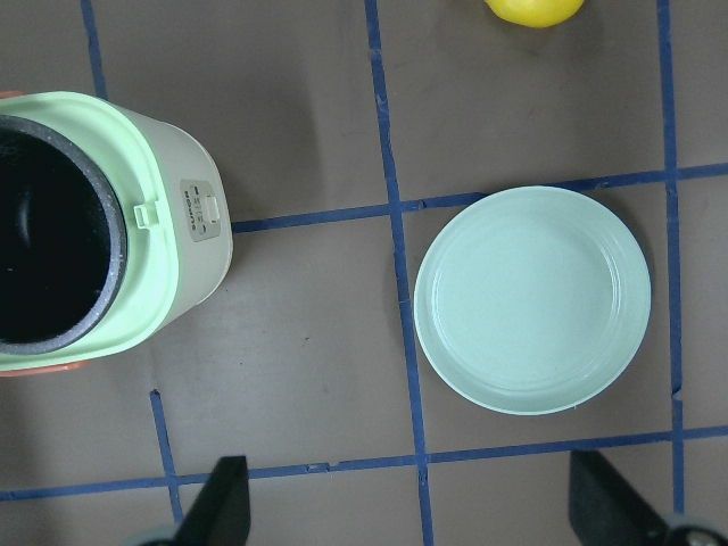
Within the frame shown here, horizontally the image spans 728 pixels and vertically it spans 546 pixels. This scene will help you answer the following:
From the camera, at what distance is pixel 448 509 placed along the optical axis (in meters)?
0.515

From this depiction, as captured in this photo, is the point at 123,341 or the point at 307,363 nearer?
the point at 123,341

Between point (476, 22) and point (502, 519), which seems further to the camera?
point (502, 519)

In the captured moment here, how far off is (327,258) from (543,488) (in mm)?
302

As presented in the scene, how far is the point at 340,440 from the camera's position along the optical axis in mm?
510

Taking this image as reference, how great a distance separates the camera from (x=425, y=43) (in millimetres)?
450

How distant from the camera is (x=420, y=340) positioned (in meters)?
0.467

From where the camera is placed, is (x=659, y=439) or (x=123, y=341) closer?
(x=123, y=341)

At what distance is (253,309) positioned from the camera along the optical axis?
1.621 ft

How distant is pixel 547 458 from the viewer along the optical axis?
1.647 ft

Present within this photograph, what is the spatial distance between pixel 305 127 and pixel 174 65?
126 mm

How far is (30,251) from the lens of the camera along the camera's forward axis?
390 mm

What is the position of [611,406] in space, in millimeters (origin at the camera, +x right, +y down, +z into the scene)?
(227, 124, 491)

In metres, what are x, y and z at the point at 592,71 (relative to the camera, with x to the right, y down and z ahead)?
(0.191, -0.171, 0.446)

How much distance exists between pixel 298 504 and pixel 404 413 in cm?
14.2

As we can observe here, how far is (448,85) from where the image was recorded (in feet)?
1.490

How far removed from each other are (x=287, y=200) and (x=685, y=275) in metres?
0.361

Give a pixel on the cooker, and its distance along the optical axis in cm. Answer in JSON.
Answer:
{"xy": [193, 245], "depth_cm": 35.6}
